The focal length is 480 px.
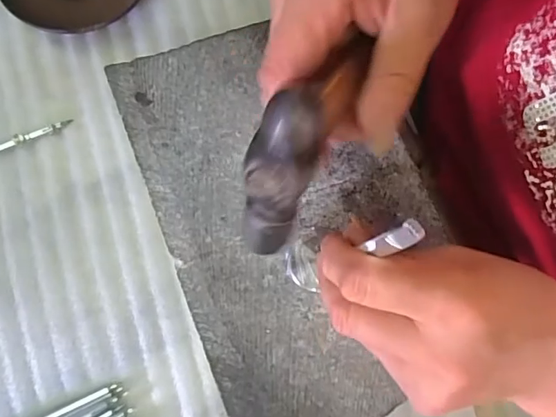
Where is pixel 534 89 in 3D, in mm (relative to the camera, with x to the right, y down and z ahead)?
(124, -58, 230)

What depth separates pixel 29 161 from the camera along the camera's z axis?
339 millimetres

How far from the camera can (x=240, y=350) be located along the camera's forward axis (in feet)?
0.884

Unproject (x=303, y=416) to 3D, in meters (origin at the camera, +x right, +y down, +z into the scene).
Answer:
(0.014, 0.109, 0.266)

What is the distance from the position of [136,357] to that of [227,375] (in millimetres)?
84

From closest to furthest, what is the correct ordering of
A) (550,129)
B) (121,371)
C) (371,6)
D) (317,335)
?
(371,6), (550,129), (317,335), (121,371)

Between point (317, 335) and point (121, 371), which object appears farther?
point (121, 371)

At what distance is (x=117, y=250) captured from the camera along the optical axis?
32.9 centimetres

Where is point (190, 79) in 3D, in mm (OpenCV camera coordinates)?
(-53, -78, 288)

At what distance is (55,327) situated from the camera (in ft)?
1.056

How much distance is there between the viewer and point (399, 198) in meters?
0.282

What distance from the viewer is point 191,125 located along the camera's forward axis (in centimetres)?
28.5

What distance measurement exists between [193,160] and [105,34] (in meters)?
0.137

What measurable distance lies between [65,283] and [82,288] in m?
0.011

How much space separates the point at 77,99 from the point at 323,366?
0.817 feet

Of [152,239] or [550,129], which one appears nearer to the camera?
[550,129]

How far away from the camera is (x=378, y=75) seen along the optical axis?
185 mm

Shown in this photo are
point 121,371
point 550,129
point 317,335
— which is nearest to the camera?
point 550,129

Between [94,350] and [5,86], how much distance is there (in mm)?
198

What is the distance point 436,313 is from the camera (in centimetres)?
18.5

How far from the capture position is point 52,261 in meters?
0.328

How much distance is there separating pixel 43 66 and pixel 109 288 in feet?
0.555

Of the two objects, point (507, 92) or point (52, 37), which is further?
point (52, 37)
